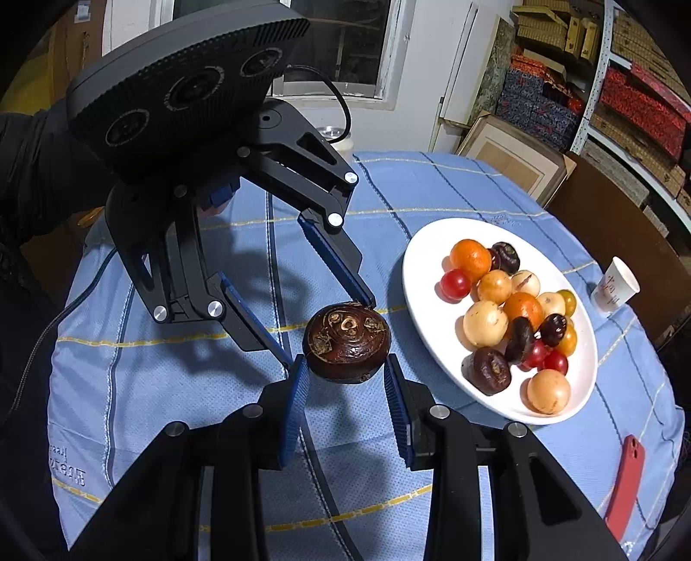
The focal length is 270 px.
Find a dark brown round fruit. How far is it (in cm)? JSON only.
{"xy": [346, 343], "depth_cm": 11.7}
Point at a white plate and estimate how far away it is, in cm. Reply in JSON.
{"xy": [437, 320], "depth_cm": 23.8}
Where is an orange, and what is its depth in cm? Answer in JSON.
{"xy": [469, 256], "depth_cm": 25.1}
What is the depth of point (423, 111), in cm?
116.8
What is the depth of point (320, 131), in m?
0.323
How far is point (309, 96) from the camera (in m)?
1.030
